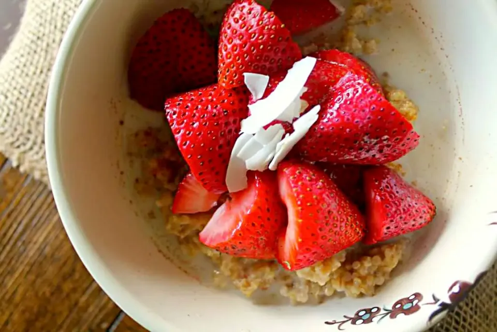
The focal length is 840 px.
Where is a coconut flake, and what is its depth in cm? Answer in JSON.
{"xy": [279, 97], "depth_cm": 25.9}
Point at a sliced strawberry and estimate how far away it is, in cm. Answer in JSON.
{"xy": [357, 127], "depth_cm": 25.6}
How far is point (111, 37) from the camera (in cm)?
26.7
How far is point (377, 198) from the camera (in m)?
0.27
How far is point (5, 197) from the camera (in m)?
0.30
